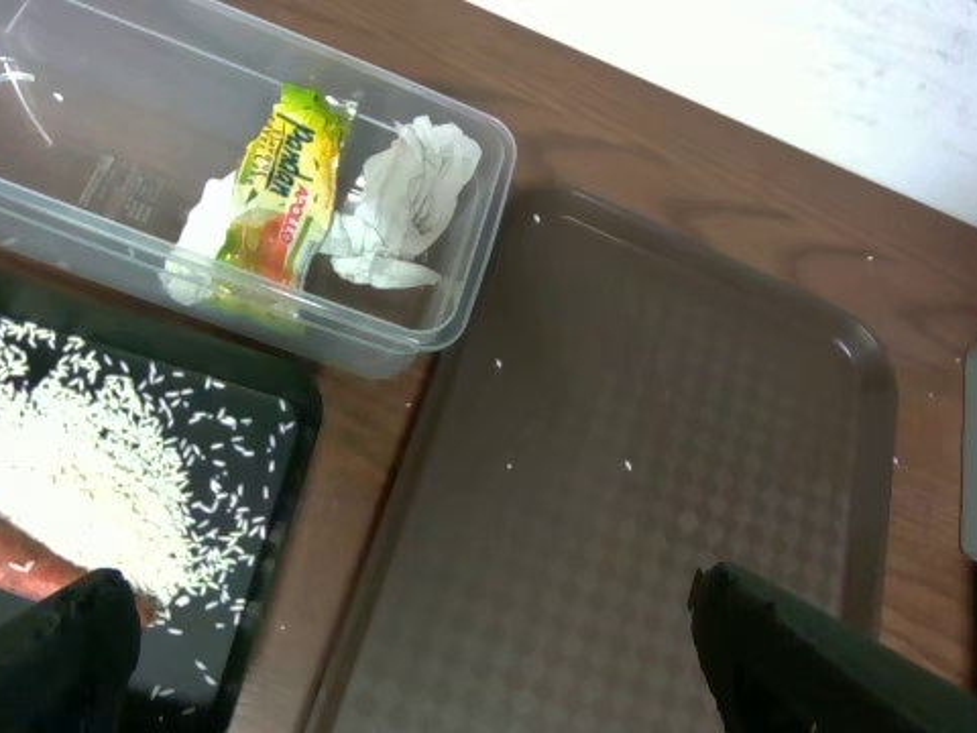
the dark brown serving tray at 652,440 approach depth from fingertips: 28cm
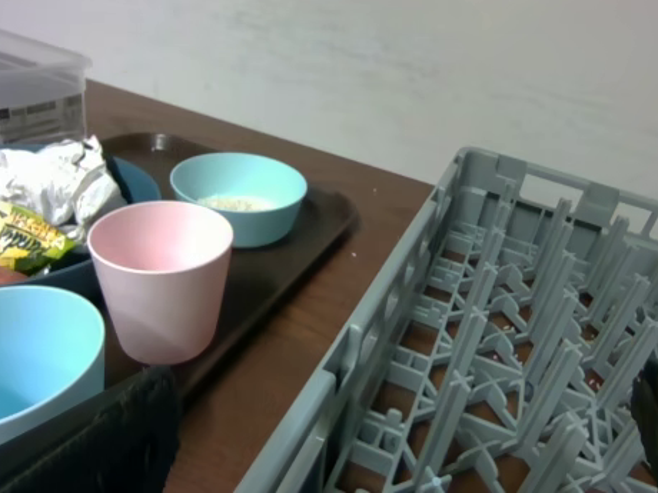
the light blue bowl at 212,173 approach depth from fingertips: 36cm
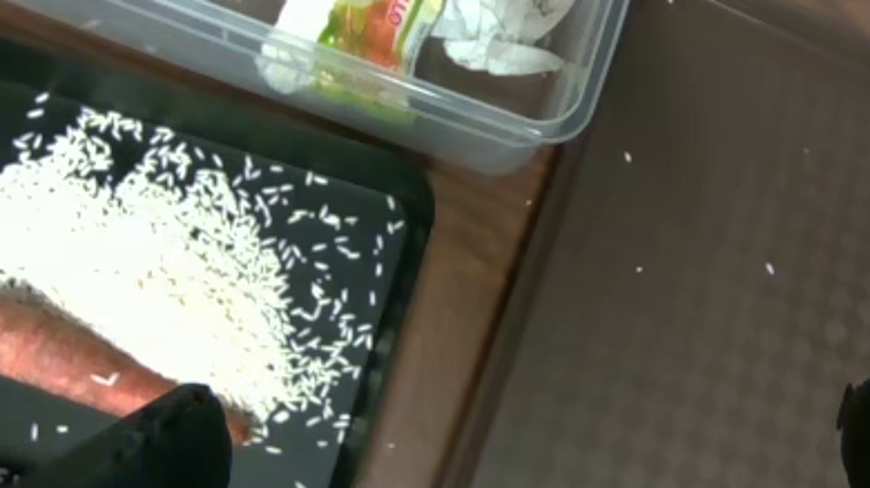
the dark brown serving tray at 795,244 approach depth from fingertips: 27cm
